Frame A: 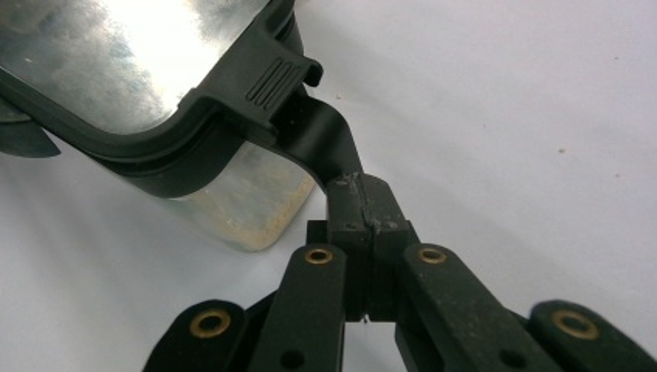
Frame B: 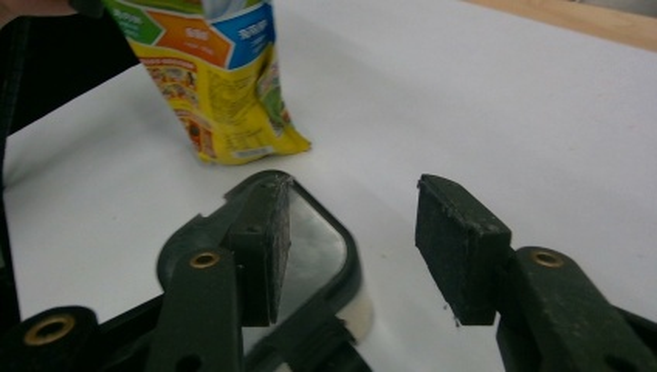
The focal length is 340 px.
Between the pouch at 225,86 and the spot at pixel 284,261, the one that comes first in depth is the spot at pixel 284,261.
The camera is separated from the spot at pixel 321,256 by 135mm.
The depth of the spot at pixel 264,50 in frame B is 201mm.
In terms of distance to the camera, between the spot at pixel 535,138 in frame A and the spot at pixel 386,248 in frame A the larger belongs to the spot at pixel 535,138 in frame A.
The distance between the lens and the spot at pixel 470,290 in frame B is 75mm.
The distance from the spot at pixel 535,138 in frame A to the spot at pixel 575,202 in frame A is 34mm.
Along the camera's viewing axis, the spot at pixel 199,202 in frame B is 281mm out.
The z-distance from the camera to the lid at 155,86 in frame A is 88mm.
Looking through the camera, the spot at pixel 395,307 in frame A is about 77mm away.
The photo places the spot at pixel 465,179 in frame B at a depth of 238mm.
